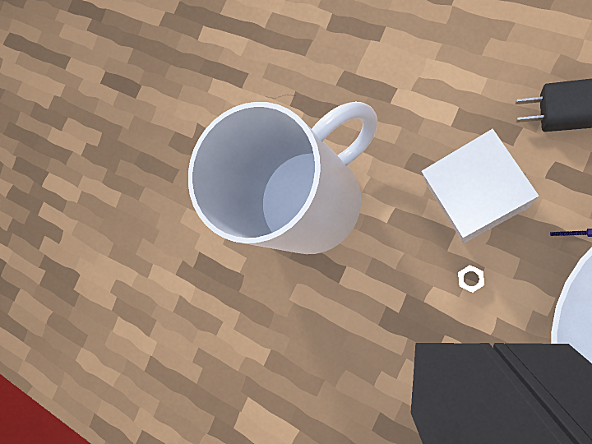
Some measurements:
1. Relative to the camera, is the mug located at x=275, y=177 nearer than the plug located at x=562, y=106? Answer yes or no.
No.
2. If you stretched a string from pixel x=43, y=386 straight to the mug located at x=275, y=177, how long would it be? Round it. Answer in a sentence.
The actual distance between pixel x=43, y=386 and the mug located at x=275, y=177 is close to 29 centimetres.
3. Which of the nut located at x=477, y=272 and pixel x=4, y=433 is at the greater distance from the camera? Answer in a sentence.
Depth comparison of the nut located at x=477, y=272 and pixel x=4, y=433: the farther is pixel x=4, y=433.
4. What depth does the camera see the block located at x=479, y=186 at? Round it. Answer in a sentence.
Seen from the camera, the block located at x=479, y=186 lies at a depth of 30 centimetres.
